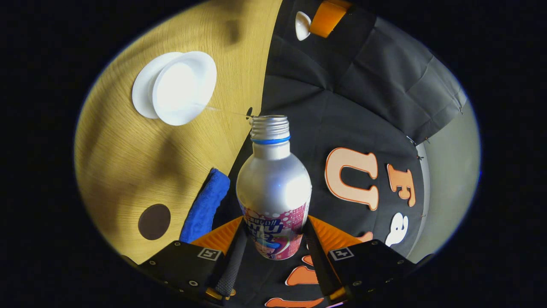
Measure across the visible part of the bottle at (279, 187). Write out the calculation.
Actual size ~ 5.4 cm
Edges: (236, 187), (311, 187)
Size in pixels = 311 - 236 = 75 px
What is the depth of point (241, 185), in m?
0.092
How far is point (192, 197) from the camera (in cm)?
31.4
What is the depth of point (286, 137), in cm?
8.6
